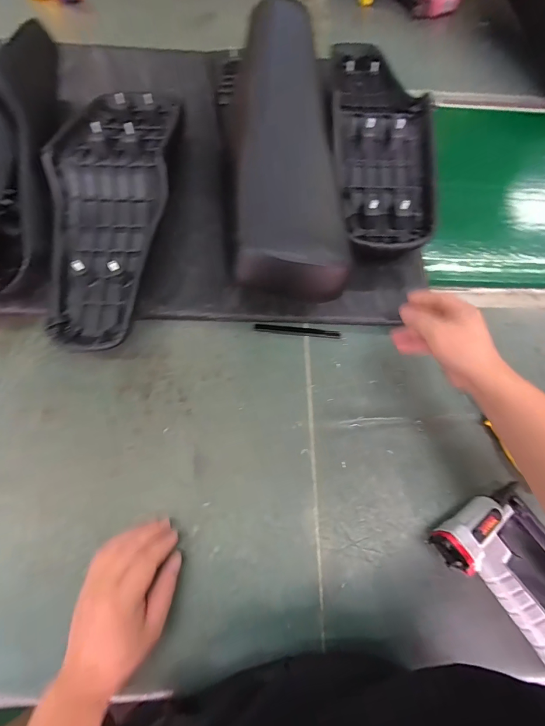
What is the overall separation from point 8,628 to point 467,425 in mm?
623

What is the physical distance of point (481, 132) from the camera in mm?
1028

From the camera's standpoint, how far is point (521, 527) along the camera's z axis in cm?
44.7

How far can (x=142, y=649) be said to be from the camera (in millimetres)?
345

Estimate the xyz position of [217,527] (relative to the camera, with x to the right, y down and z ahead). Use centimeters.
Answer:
(-6.9, 20.8, 44.4)

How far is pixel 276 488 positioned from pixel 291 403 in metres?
0.118

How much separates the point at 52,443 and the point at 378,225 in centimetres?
58.2

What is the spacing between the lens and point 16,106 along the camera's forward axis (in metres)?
0.495

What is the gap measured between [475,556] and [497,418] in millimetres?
162

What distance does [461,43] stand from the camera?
2.970 ft

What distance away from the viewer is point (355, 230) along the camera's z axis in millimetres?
574

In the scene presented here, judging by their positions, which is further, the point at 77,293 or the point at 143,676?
the point at 77,293

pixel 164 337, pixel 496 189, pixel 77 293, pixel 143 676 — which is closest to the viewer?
pixel 143 676

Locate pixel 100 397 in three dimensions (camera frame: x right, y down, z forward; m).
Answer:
(-0.245, 0.048, 0.498)

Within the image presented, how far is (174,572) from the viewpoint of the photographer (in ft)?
1.285

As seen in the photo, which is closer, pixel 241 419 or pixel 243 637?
pixel 243 637

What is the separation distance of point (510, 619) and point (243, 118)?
0.725 meters

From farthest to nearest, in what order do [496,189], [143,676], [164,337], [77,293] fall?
[496,189], [164,337], [77,293], [143,676]

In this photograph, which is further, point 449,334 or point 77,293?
point 77,293

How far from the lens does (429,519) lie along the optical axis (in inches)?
18.07

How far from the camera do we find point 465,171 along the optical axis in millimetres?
1111

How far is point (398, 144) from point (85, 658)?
793 millimetres

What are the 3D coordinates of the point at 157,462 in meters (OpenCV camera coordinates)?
(-0.154, 0.134, 0.470)
